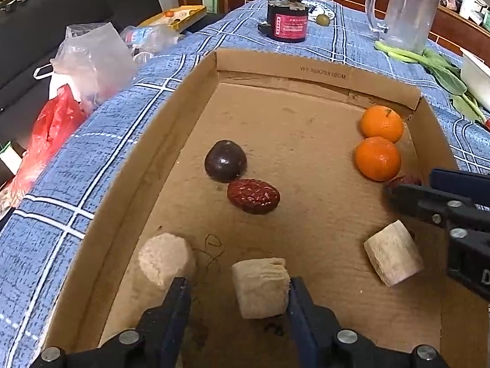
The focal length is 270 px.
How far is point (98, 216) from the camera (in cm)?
12.2
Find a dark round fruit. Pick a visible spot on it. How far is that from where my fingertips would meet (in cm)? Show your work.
Where the fingertips would meet: pixel (238, 283), depth ≈ 13.1 cm
Dark round fruit: pixel (226, 160), depth ≈ 16.4 cm
Ahead = object depth − fingertip depth = 16.4 − 13.1 = 3.3 cm
Right of the fingertips ≈ -0.7 cm
Down from the fingertips ≈ -6.6 cm
Straight-line distance = √(ahead² + right² + down²) = √(3.3² + (-0.7)² + (-6.6)²) = 7.4 cm
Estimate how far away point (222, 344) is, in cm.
12.2
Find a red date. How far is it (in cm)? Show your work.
Position in the image: (255, 196)
Opposite edges: (227, 193), (279, 199)
Span in the image = √((279 − 227)² + (199 − 193)²) = 52 px
True span ≈ 3.0 cm
Depth = focal length × true span ÷ span in the image = 270 × 3.0 ÷ 52 = 15.6 cm
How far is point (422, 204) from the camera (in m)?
0.120
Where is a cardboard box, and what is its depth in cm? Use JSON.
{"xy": [292, 110], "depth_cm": 22.3}
